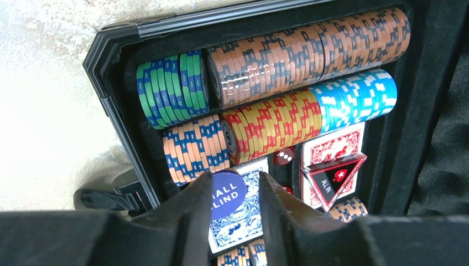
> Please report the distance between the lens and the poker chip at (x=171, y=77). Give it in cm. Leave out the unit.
12.6
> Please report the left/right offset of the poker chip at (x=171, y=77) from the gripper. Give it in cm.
left: 3.3
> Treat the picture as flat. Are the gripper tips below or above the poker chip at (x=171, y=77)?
below
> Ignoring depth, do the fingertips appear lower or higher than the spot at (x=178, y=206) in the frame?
higher
